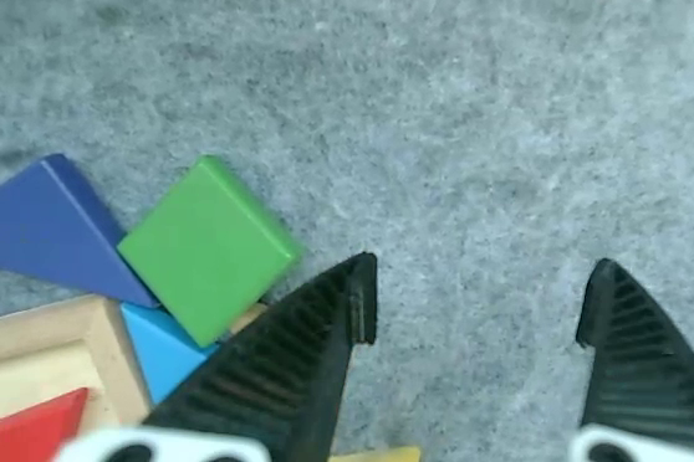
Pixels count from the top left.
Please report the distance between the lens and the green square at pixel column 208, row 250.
approximately 14.1 cm
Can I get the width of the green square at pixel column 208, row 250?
approximately 3.5 cm
